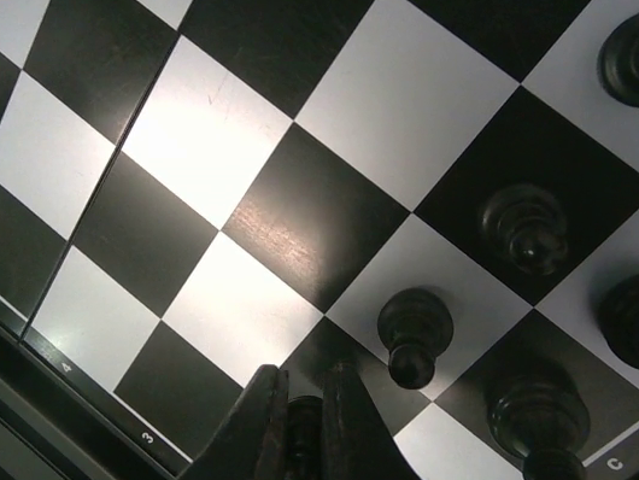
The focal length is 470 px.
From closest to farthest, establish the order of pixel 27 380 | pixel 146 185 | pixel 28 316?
1. pixel 146 185
2. pixel 28 316
3. pixel 27 380

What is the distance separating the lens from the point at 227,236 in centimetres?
11.2

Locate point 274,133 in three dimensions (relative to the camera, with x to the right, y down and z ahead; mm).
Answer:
(-10, -23, 102)

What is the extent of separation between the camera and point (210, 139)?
0.106 meters

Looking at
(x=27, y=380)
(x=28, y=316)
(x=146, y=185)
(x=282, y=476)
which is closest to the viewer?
(x=282, y=476)

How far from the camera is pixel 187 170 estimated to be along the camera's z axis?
109 millimetres

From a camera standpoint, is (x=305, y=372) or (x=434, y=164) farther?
(x=305, y=372)

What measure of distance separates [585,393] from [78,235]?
126 millimetres

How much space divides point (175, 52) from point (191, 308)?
6.2cm

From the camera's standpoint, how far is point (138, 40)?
10.3cm

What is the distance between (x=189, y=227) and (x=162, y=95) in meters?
0.031

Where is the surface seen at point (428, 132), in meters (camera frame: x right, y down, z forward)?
(0.022, -0.022, 0.094)

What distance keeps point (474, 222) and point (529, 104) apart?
0.025 meters

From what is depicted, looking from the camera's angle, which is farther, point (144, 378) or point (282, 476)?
point (144, 378)

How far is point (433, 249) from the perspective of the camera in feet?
0.329

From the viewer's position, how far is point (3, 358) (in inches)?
6.71

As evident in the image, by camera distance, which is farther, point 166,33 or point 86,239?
point 86,239

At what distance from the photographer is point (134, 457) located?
0.550 feet

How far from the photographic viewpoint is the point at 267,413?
2.80 inches

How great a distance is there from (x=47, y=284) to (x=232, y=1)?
0.301 feet

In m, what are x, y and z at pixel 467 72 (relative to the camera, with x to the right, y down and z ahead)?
(0.028, -0.032, 0.089)

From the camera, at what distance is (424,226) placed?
0.099m

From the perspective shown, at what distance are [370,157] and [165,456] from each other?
10.5 centimetres
